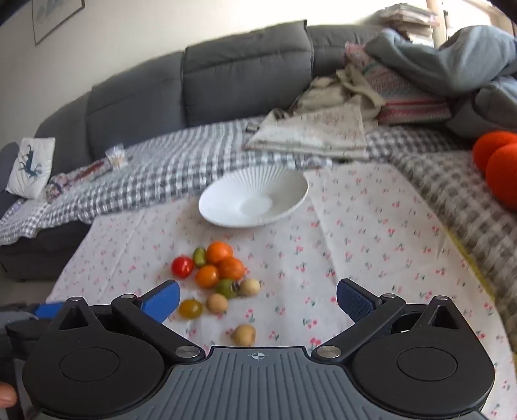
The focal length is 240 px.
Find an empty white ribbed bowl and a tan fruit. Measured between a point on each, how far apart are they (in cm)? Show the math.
Empty white ribbed bowl: at (255, 200), depth ≈ 50.3 cm
Tan fruit: at (244, 334), depth ≈ 25.6 cm
Gap in the image plane ≈ 17.5 cm
Depth gap = 50.3 - 25.6 = 24.7 cm
Straight-line distance = √(gap in the image plane² + depth gap²) = √(17.5² + 24.7²) = 30.3 cm
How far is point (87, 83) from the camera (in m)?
1.016
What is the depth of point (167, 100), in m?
0.948
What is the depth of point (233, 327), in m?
0.286
